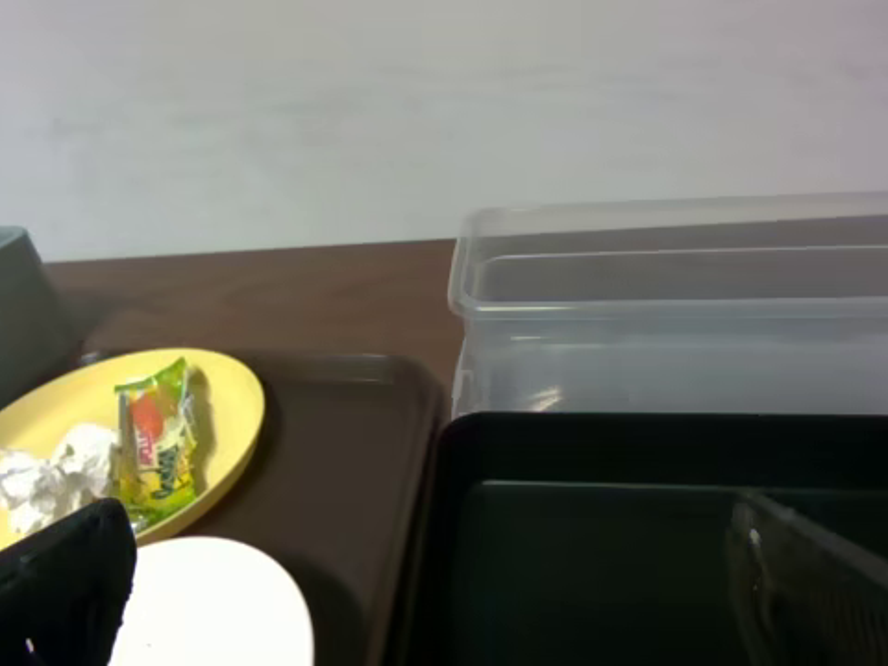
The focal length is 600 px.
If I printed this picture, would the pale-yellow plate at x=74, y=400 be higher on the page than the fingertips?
yes
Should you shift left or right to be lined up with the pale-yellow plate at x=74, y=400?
left
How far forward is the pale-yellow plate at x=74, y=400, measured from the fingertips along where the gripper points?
27.7 cm
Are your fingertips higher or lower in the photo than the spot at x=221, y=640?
higher
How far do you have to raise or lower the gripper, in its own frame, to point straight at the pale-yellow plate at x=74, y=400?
14.2 cm down
